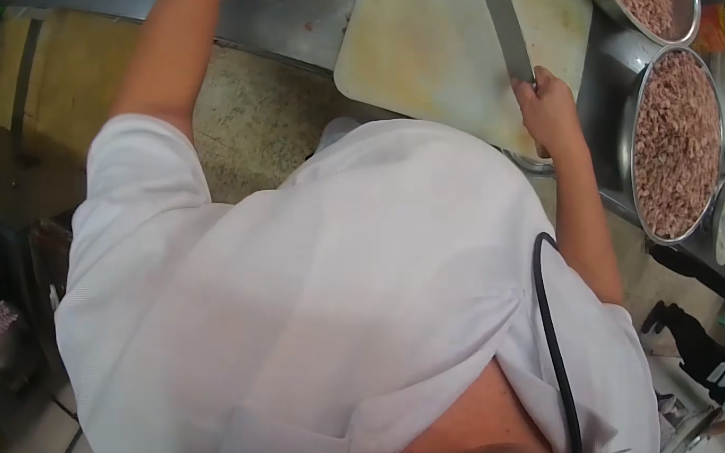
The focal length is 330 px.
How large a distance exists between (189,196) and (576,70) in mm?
579

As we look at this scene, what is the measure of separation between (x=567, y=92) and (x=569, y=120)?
0.134ft

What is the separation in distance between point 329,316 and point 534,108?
341mm

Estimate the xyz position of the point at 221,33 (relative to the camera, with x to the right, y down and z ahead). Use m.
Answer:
(-0.233, -0.306, 0.425)

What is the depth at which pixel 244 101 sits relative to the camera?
48.15 inches

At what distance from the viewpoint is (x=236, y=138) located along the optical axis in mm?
1299

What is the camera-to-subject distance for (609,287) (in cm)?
31.5

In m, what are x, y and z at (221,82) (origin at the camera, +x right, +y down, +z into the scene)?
(-0.607, -0.596, 1.197)

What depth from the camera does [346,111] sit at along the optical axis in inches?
51.26

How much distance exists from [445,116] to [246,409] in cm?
42.9

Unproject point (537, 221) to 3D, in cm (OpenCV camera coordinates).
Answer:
(15.3, -0.1, 25.7)

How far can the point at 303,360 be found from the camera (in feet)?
0.44

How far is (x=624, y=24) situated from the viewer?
1.244 feet

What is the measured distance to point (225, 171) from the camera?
1.36 m

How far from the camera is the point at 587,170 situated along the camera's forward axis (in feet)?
1.04

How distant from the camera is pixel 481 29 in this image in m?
0.40
